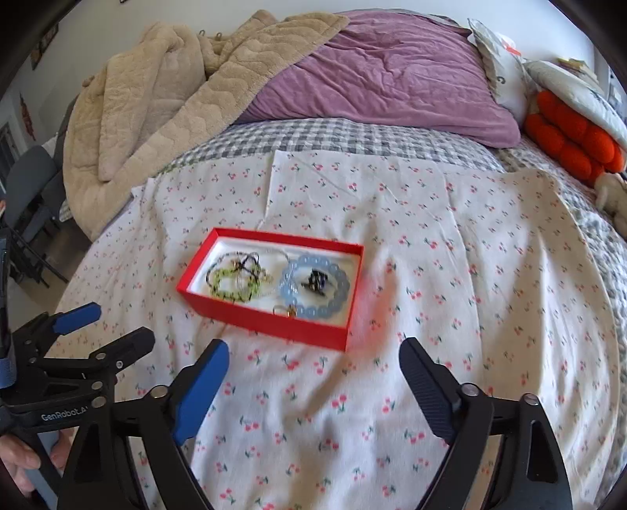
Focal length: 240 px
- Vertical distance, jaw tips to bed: 9.9 centimeters
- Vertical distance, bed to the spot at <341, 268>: 3.0 centimeters
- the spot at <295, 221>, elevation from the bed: 0.0 centimeters
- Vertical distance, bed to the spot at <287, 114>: 3.2 centimeters
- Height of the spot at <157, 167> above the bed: 3.2 centimeters
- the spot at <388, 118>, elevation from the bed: 2.1 centimeters
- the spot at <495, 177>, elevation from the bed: 2.3 centimeters
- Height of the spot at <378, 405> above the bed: 0.0 centimeters
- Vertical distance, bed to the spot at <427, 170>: 2.1 centimeters
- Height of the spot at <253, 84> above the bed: 12.5 centimeters
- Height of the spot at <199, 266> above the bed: 3.6 centimeters
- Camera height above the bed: 22.6 centimeters
